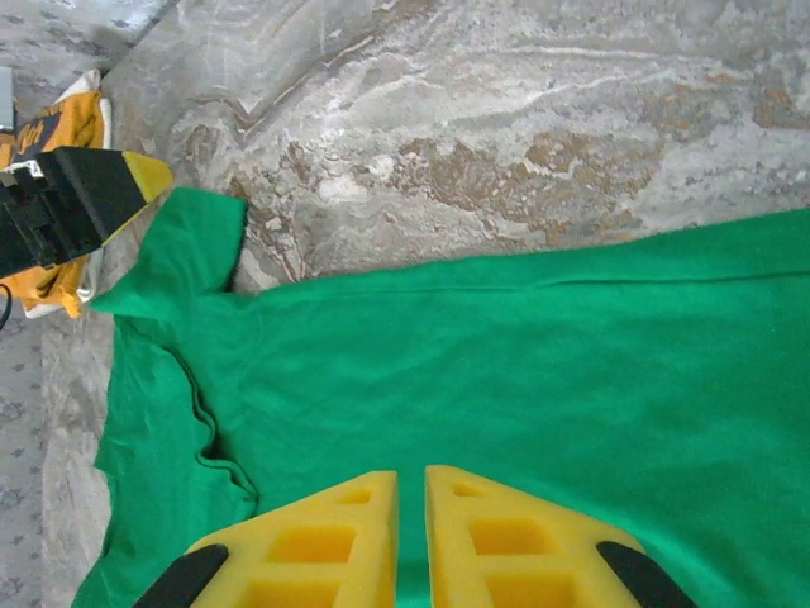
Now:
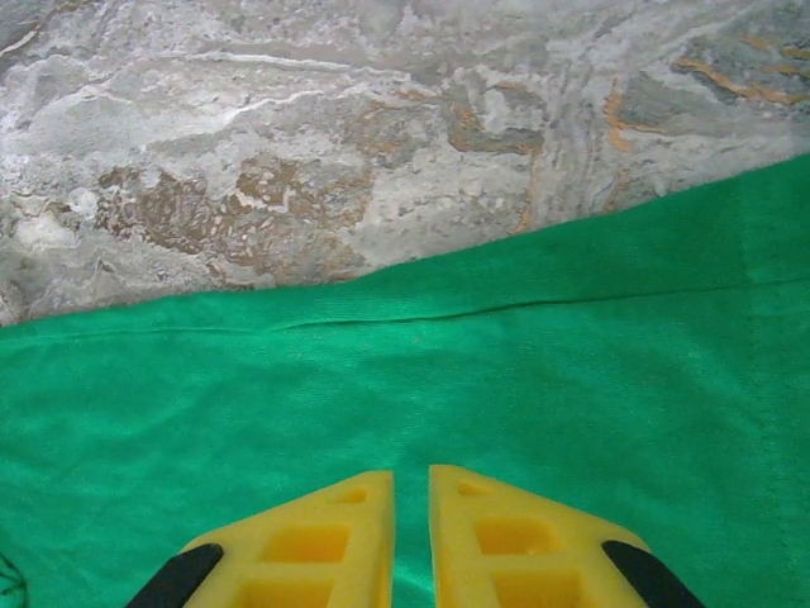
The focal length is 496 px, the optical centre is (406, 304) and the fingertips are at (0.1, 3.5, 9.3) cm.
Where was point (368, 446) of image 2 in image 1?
[609, 401]
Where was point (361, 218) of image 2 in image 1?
[645, 186]
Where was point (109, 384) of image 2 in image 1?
[367, 334]
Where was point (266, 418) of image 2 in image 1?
[508, 370]
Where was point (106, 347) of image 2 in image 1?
[371, 303]
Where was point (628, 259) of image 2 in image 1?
out of view
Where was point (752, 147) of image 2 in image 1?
out of view
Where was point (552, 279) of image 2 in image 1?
out of view
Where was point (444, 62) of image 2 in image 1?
[762, 49]
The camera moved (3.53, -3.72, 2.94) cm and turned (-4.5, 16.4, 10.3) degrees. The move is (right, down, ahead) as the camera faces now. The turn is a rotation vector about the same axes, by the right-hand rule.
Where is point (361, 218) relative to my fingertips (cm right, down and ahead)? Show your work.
Match in image 1: (645, 186)
Lens distortion: small
Corrected for the turn = (645, 186) rotated by (4.5, -16.4, -10.3) degrees = (466, 129)
Parallax in x = 466 - 361 = 105 px
Pixels from centre = 466 - 406 = 60 px
Depth = (focal length × move right - pixels from centre × move ahead) / parallax = (496 × 3.53 - 60 × 2.94) / 105 = (1750.88 - 176.4) / 105 = 1574.48 / 105 = 15.0 cm
Right of the camera = (x - centre x) × depth / focal length = (361 - 406) × 15.0 / 496 = -1.4 cm
Down from the camera = (y - centre y) × depth / focal length = (218 - 304) × 15.0 / 496 = -2.6 cm
Offset = (right, down, depth) - fingertips = (-1.4, -2.6, 15.0) - (0.1, 3.5, 9.3) = (-1.5, -6.1, 5.7) cm
Between the fingers? no
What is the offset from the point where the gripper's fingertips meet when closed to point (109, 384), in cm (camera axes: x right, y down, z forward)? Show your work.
Match in image 1: (367, 334)
Lens distortion: small
Corrected for the turn = (367, 334) rotated by (4.5, -16.4, -10.3) degrees = (221, 316)
Parallax in x = 221 - 109 = 112 px
Pixels from centre = 221 - 406 = -185 px
Depth = (focal length × move right - pixels from centre × move ahead) / parallax = (496 × 3.53 - (-185) × 2.94) / 112 = (1750.88 - (-543.9)) / 112 = 2294.78 / 112 = 20.5 cm
Right of the camera ≈ -12.5 cm
Down from the camera ≈ 3.3 cm
Offset = (right, down, depth) - fingertips = (-12.5, 3.3, 20.5) - (0.1, 3.5, 9.3) = (-12.6, -0.2, 11.2) cm
Between the fingers? no
